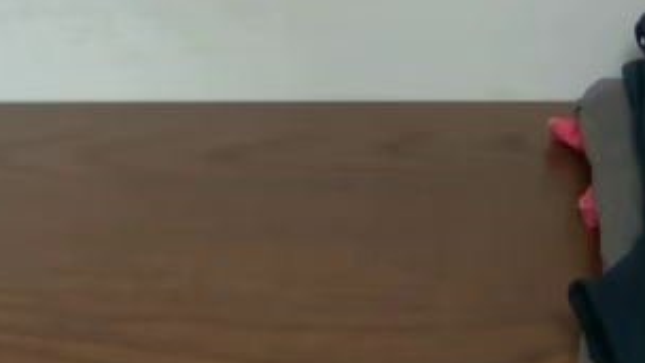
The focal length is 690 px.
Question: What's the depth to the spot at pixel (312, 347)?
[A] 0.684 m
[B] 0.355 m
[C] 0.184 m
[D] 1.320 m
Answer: [B] 0.355 m

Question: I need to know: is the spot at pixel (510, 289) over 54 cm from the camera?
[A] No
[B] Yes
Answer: [A] No

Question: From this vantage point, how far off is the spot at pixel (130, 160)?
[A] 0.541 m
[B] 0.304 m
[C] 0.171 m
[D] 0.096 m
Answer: [A] 0.541 m

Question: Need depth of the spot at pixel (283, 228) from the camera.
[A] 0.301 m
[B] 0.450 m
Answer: [B] 0.450 m

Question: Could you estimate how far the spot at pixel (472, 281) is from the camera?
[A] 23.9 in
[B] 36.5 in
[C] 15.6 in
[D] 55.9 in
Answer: [C] 15.6 in

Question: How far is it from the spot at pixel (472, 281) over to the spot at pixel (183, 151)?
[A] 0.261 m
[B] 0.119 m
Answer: [A] 0.261 m

